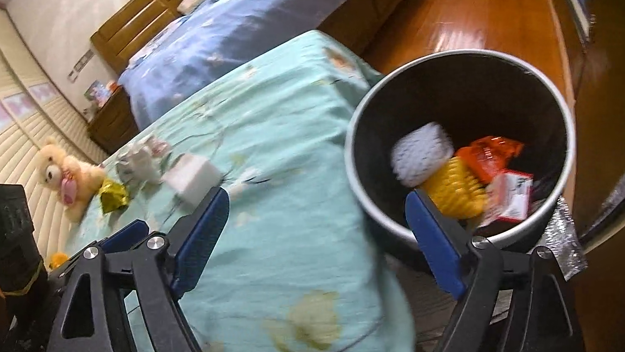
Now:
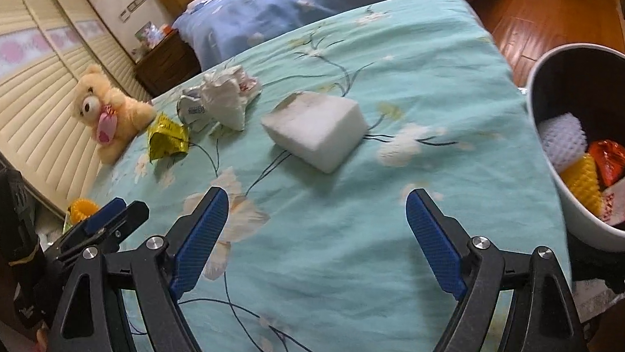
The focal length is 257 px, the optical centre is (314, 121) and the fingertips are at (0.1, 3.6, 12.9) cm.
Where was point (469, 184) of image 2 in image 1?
[277, 209]
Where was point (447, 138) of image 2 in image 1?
[263, 177]
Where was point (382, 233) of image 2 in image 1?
[224, 245]
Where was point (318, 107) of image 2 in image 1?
[188, 165]
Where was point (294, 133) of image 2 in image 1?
[174, 186]
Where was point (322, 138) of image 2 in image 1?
[185, 188]
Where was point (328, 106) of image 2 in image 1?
[192, 164]
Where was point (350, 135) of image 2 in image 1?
[208, 182]
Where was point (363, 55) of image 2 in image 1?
[235, 111]
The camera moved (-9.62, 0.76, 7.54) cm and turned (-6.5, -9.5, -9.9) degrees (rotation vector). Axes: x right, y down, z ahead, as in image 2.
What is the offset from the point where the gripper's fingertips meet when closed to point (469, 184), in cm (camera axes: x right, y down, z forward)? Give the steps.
Match in image 1: (277, 209)
Lens distortion: too large to triangulate
Depth ≈ 12.6 cm
Right of the camera ≈ 8.9 cm
Down from the camera ≈ 3.6 cm
Offset = (right, down, depth) - fingertips = (8.9, 3.6, 12.6) - (0.1, 3.6, 12.9) = (8.8, 0.0, -0.3) cm
Between the fingers? no
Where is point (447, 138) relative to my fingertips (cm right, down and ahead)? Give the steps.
Match in image 1: (263, 177)
Lens distortion: too large to triangulate
Depth ≈ 14.6 cm
Right of the camera ≈ 8.3 cm
Down from the camera ≈ 1.1 cm
Offset = (right, down, depth) - fingertips = (8.3, 1.1, 14.6) - (0.1, 3.6, 12.9) = (8.2, -2.5, 1.7) cm
Between the fingers? no
